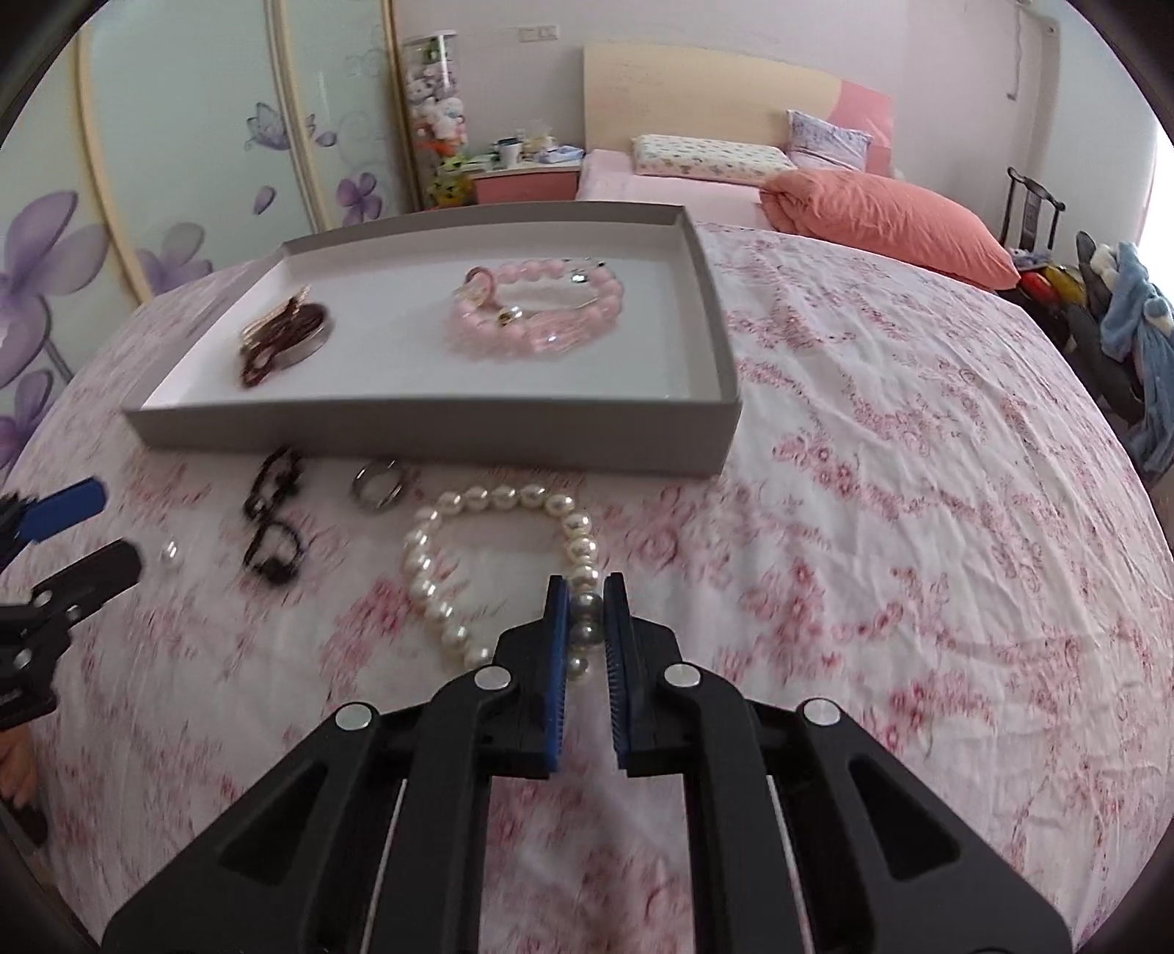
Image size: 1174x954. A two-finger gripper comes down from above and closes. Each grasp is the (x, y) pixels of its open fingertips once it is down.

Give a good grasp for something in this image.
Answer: [[449, 296], [562, 304]]

